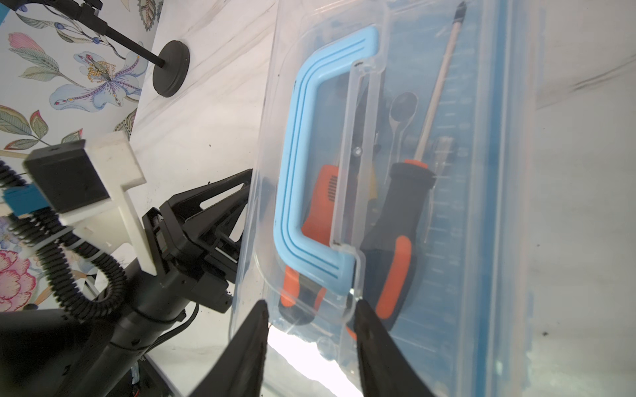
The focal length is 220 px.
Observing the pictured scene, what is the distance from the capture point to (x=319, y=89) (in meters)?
0.136

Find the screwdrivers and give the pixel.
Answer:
[395,219]

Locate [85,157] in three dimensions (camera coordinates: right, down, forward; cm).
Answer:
(-12.5, -1.5, 12.4)

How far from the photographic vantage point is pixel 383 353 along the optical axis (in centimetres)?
6.5

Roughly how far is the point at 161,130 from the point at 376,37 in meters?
0.498

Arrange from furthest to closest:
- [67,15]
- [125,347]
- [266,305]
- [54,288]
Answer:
[67,15], [125,347], [54,288], [266,305]

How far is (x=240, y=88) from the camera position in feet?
1.187

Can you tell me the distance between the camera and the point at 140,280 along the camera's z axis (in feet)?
0.548

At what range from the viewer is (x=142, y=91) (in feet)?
1.785

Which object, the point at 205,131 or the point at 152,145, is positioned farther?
the point at 152,145

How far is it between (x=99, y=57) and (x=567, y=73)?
0.803 meters

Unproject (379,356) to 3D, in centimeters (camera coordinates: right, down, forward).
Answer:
(2.1, 4.6, 6.5)

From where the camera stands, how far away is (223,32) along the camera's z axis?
40.8 centimetres

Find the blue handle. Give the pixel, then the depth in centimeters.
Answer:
(292, 164), 13.0 centimeters

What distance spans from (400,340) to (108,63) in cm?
76.7

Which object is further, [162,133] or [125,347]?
[162,133]

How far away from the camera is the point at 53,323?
13.5 centimetres

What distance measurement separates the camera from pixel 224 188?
0.714 ft

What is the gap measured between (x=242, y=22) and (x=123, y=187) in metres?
0.361
